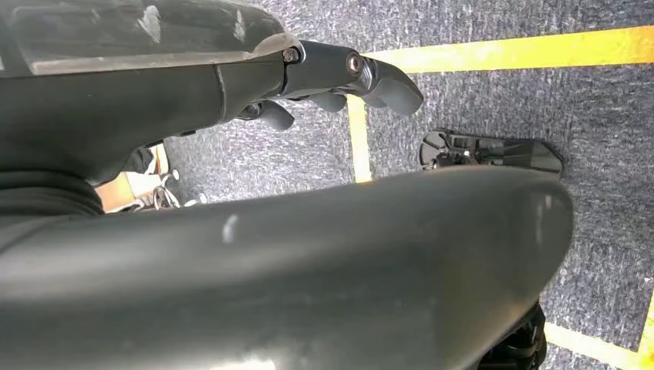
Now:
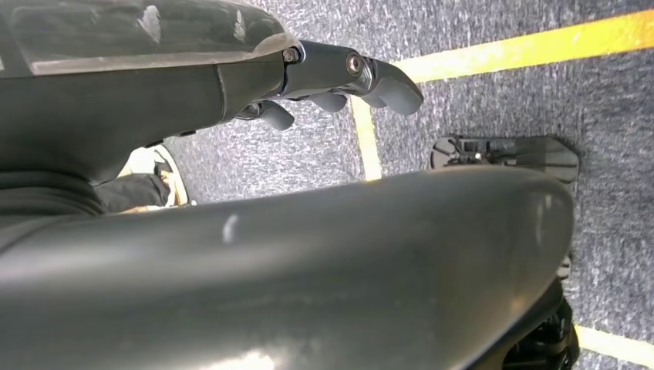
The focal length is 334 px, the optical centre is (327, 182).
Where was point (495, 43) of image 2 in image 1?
[495, 42]
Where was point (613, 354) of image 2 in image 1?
[569, 347]
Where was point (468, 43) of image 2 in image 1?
[469, 39]
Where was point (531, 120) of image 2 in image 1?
[522, 122]
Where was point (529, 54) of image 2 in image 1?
[528, 56]
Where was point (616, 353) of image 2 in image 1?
[571, 346]
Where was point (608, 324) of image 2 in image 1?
[568, 321]
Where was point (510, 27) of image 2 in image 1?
[512, 27]
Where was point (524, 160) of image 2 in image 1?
[510, 161]
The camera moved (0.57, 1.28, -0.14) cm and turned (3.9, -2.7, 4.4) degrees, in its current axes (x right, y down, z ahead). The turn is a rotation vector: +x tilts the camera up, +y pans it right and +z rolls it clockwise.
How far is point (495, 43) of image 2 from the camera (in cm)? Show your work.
In image 1: (495, 42)
Lens distortion: small
With the camera's turn undone = (495, 42) rotated by (-3.9, 2.7, -4.4) degrees = (500, 52)
Disparity in y = 52 − 43 = 9 px, too small to triangulate
Depth ≈ 47.8 cm
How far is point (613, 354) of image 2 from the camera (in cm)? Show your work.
In image 1: (569, 347)
Lens distortion: small
With the camera's turn undone = (569, 347) rotated by (-3.9, 2.7, -4.4) degrees = (617, 362)
Disparity in y = 362 − 354 = 8 px, too small to triangulate
Depth ≈ 53.9 cm
